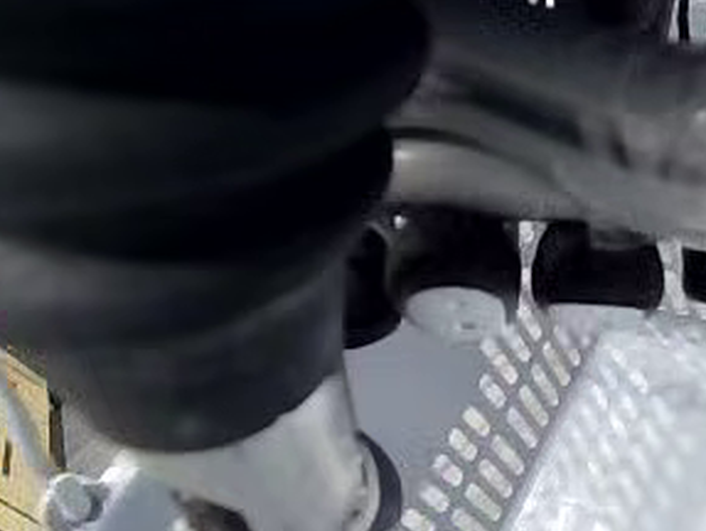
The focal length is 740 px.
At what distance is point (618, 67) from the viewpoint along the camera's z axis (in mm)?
88

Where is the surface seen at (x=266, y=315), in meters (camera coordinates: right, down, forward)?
(-0.008, 0.005, 0.072)

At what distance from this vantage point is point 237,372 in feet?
0.245

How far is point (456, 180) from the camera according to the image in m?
0.107

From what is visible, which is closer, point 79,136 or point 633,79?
point 79,136

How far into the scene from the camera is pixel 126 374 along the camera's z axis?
71 millimetres

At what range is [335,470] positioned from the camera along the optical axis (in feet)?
0.323

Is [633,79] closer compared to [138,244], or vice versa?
[138,244]

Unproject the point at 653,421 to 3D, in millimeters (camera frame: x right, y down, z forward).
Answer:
(136, 71, 320)

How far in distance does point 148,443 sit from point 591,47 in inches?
2.68

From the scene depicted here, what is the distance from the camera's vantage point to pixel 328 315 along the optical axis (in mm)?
82

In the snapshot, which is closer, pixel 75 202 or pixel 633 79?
pixel 75 202

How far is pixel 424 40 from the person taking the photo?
7.2 centimetres

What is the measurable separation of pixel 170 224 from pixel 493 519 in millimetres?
325

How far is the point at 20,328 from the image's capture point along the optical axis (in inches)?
2.73

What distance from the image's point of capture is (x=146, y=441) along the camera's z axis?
0.264 feet

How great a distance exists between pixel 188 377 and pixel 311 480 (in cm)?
3.0

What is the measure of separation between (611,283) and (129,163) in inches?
3.79

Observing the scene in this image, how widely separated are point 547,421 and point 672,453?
0.198ft

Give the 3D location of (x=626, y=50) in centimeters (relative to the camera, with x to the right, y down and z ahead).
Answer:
(3.3, -2.6, 8.8)
